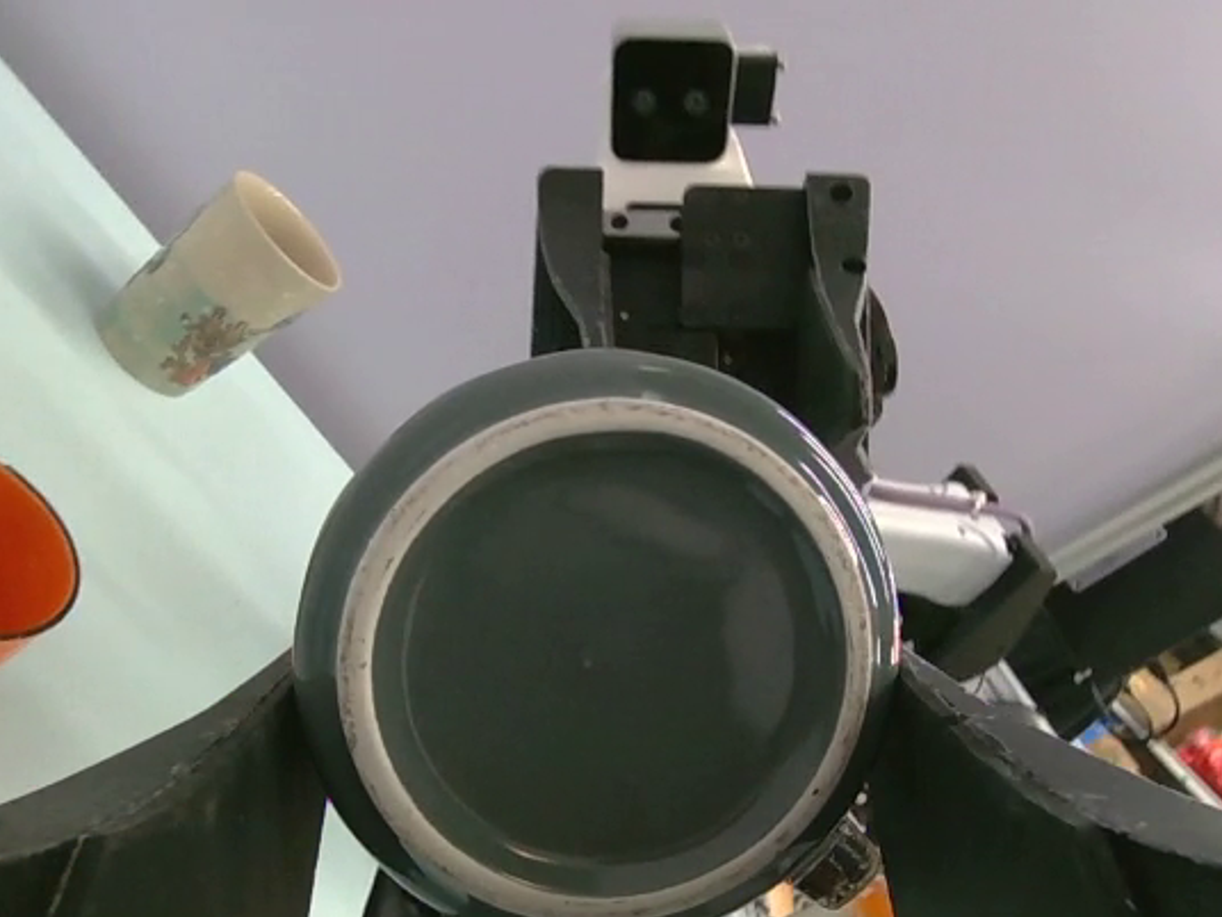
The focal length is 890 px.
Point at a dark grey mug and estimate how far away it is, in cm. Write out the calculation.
Pixel: (598, 651)
Endpoints: (305, 596), (883, 701)
Size in pixels = sqrt((883 - 305)**2 + (701 - 596)**2) = 587 px
Real size ~ 7.5 cm
Distance = focal length * real size / size in pixels = 890 * 7.5 / 587 = 11.4 cm
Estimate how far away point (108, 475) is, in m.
0.515
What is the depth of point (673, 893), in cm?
11.7
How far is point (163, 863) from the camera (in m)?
0.087
